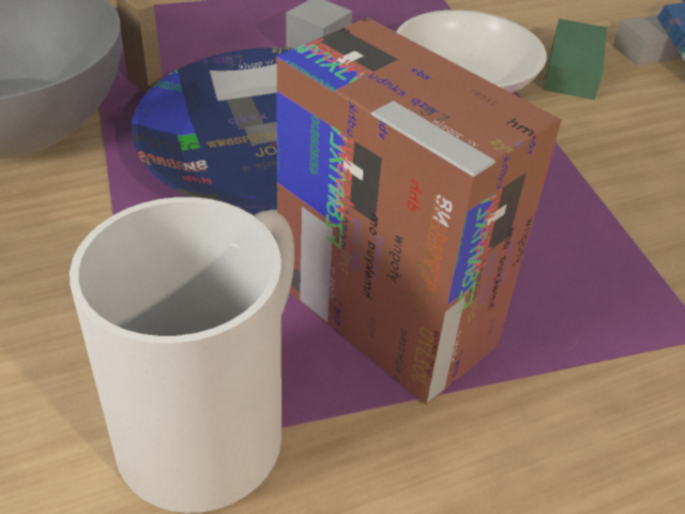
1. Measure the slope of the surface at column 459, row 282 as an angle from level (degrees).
approx. 90°
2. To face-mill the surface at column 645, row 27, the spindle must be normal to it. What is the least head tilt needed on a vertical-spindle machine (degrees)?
approx. 0°
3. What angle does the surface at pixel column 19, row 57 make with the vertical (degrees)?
approx. 42°
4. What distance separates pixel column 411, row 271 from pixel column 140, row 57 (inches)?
approx. 12 in
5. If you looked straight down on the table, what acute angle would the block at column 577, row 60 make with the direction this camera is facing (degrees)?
approx. 13°
